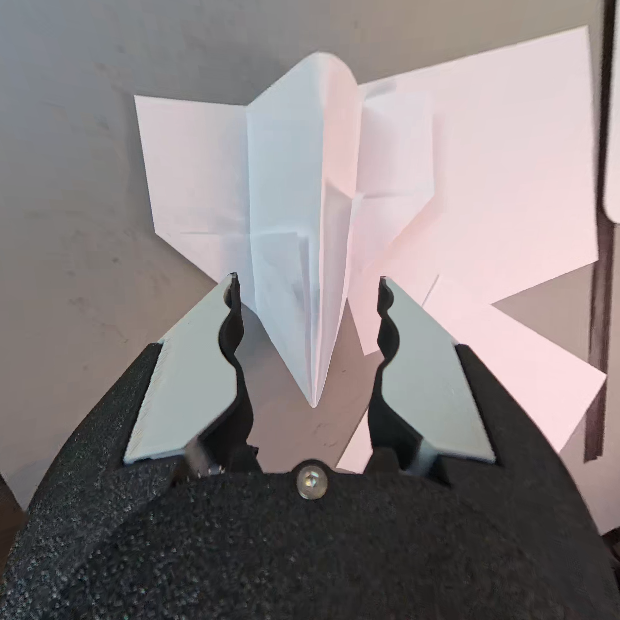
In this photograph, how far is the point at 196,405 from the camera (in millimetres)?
71

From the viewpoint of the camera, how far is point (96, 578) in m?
0.041

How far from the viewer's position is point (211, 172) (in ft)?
0.657

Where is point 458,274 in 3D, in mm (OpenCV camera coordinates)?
(143, -34, 263)

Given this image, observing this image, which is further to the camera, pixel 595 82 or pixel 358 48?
pixel 595 82

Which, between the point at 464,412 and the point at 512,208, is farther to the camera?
the point at 512,208

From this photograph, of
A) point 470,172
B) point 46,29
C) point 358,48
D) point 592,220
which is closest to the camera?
point 46,29

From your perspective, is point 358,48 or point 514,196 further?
point 514,196

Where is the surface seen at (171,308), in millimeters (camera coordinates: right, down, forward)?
(-107, -1, 214)

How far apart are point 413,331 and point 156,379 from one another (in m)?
0.083

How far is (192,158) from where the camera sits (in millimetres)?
196

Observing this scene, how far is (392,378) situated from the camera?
3.09 inches

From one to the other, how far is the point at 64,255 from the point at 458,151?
1.052 ft

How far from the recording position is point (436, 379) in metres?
0.079

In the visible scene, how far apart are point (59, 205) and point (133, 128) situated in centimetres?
7.2

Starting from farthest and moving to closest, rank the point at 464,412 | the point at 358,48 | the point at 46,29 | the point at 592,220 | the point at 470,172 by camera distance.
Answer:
the point at 592,220 > the point at 470,172 > the point at 358,48 > the point at 46,29 > the point at 464,412

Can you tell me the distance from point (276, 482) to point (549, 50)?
0.384 metres

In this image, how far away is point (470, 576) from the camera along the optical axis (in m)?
0.041

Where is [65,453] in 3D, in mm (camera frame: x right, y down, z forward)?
(-56, 33, 64)

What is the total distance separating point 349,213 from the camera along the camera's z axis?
0.173 m

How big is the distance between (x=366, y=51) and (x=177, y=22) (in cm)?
13.3

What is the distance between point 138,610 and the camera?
0.126ft
